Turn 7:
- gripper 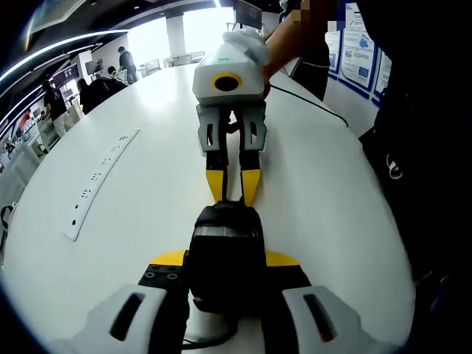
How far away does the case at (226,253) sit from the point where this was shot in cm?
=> 8cm
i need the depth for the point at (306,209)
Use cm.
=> 19cm
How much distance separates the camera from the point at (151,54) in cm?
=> 353cm
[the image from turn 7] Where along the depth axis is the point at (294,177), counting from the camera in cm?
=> 23cm
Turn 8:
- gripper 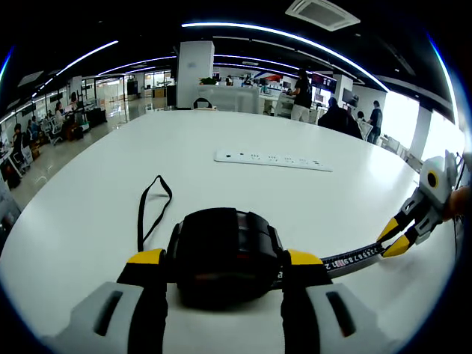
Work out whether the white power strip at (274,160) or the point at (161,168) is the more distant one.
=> the white power strip at (274,160)
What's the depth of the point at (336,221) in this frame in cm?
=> 21cm
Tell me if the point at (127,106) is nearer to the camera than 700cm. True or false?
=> true
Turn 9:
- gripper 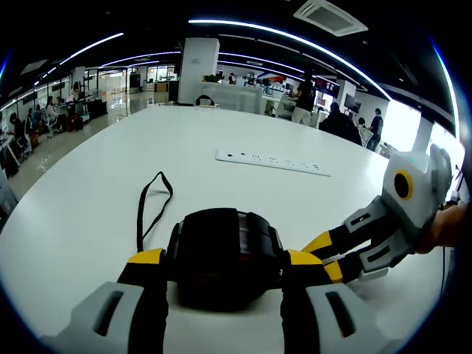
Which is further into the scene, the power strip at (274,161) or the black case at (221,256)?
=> the power strip
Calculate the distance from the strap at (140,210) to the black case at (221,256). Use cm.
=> 16cm
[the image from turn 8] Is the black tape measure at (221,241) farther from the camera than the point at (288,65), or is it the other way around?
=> the point at (288,65)
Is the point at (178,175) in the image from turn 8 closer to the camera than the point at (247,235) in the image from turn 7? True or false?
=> false
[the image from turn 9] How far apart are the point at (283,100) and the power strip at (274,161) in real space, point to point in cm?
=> 287cm
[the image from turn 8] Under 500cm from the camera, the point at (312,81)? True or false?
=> true
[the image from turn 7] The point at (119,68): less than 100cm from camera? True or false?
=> false
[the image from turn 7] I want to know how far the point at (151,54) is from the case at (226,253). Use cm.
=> 610cm
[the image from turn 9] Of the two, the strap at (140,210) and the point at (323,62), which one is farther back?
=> the point at (323,62)
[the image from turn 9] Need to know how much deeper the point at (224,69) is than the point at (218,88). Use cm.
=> 424cm
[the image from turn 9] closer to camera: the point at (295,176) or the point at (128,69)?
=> the point at (295,176)
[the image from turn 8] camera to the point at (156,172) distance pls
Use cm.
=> 27cm
